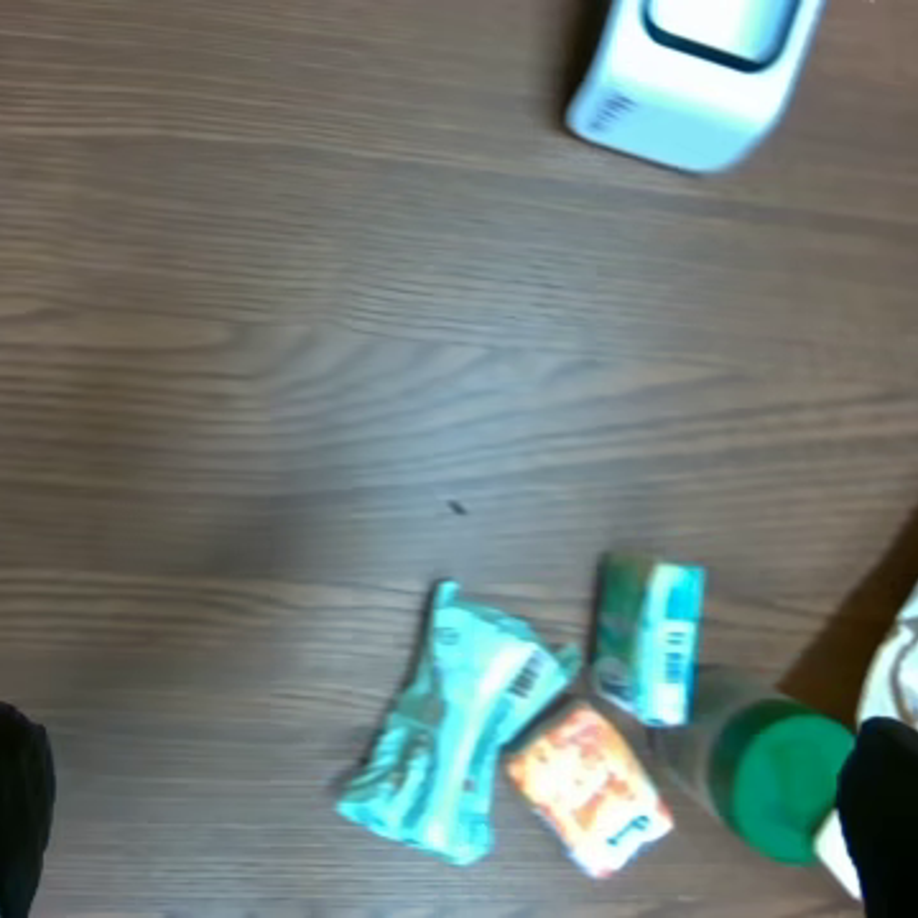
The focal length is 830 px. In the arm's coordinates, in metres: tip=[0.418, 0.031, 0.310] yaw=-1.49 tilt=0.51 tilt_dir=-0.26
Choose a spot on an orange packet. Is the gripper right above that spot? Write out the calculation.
Orange packet: pixel (577, 773)
Where the gripper would land: (317, 543)
Error right in the picture ≈ 0.124 m
Error up in the picture ≈ -0.110 m
Picture right, in the arm's axes = (cos(yaw), sin(yaw)) = (cos(-1.49), sin(-1.49)) = (0.081, -0.997)
Picture up, in the arm's axes = (-sin(yaw), cos(yaw)) = (0.997, 0.081)
Move = error right · picture right + error up · picture up = 0.124 · (0.081, -0.997) + (-0.110) · (0.997, 0.081) = (-0.100, -0.133) m
Goal = tip + move = (0.418, 0.031) + (-0.100, -0.133) = (0.318, -0.102) m
Distance to move = √((-0.100)² + (-0.133)²) = 0.166 m
Lined up (within 0.02 m)? 0.166 ≥ 0.02, so no
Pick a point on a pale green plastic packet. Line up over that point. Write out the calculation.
Pale green plastic packet: pixel (493, 674)
Where the gripper would land: (317, 543)
Error right in the picture ≈ 0.081 m
Error up in the picture ≈ -0.060 m
Picture right, in the arm's axes = (cos(yaw), sin(yaw)) = (cos(-1.49), sin(-1.49)) = (0.081, -0.997)
Picture up, in the arm's axes = (-sin(yaw), cos(yaw)) = (0.997, 0.081)
Move = error right · picture right + error up · picture up = 0.081 · (0.081, -0.997) + (-0.060) · (0.997, 0.081) = (-0.053, -0.086) m
Goal = tip + move = (0.418, 0.031) + (-0.053, -0.086) = (0.365, -0.055) m
Distance to move = √((-0.053)² + (-0.086)²) = 0.101 m
Already lined up (within 0.02 m)? 0.101 ≥ 0.02, so no
